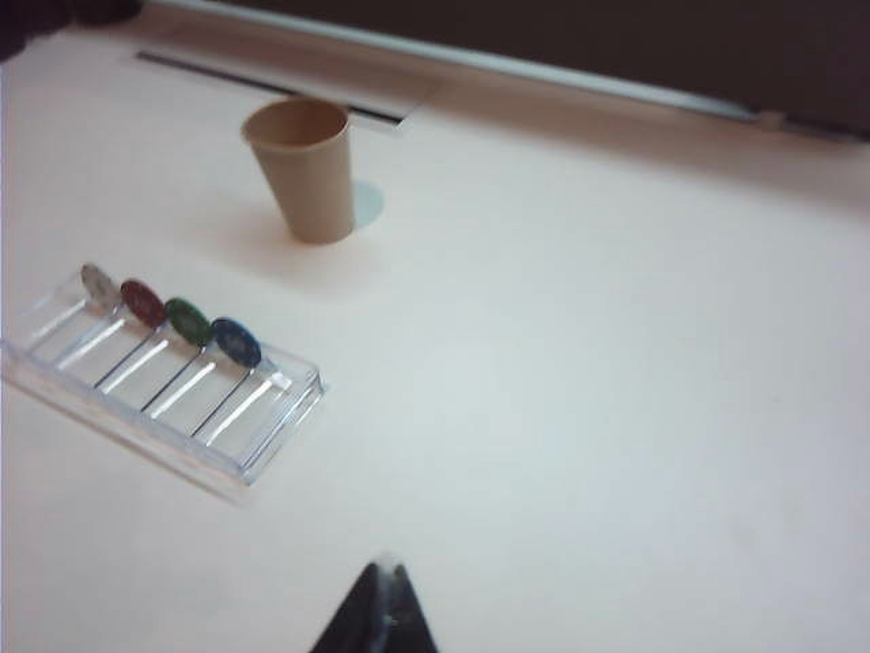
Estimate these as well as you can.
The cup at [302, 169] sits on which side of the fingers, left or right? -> Left, that's it.
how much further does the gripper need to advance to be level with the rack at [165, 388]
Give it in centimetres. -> Roughly 24.5 cm.
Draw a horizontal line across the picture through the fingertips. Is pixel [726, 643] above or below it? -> Pixel [726, 643] appears below the fingertips in the picture.
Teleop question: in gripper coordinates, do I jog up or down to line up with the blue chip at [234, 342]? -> Move the gripper down.
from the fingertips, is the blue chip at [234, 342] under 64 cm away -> Yep
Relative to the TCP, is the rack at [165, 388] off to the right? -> Nope
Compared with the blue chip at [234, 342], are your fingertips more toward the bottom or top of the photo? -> The fingertips are nearer the bottom of the photo than the blue chip at [234, 342].
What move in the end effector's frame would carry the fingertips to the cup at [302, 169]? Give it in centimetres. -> The fingertips will meet the cup at [302, 169] after a gripper-frame move of 9.5 cm left, 5.0 cm down and 35.4 cm forward.
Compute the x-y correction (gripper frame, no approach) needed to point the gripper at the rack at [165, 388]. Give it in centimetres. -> Move the gripper 17.0 cm left and 15.5 cm down.
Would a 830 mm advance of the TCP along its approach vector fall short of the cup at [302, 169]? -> Nope
